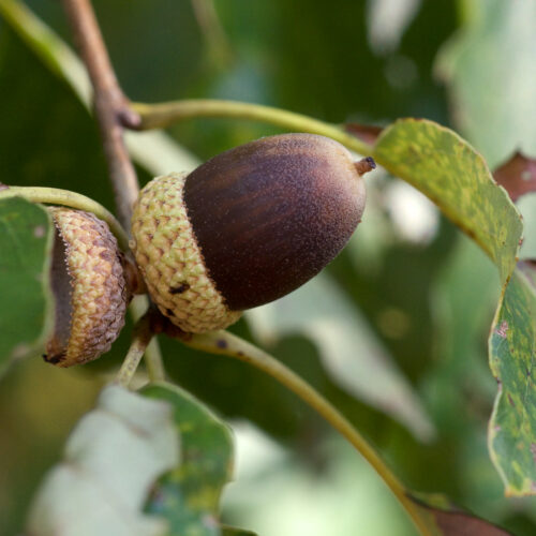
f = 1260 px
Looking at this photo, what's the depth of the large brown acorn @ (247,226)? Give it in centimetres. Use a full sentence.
Along the camera's viewing axis, the large brown acorn @ (247,226) is 10.7cm out.
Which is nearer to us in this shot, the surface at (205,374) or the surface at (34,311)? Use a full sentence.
Between the surface at (205,374) and the surface at (34,311), the one that comes first in depth is the surface at (34,311).
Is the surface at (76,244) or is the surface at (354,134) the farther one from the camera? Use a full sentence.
Between the surface at (76,244) and the surface at (354,134), the one lying at greater depth is the surface at (354,134).
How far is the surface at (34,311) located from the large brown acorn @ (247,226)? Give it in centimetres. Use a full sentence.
The 3D distance between the surface at (34,311) and the large brown acorn @ (247,226) comes to 2.2cm.
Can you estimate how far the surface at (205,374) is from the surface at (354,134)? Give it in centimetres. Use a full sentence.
The Euclidean distance from the surface at (354,134) to the surface at (205,374) measures 4.0cm.
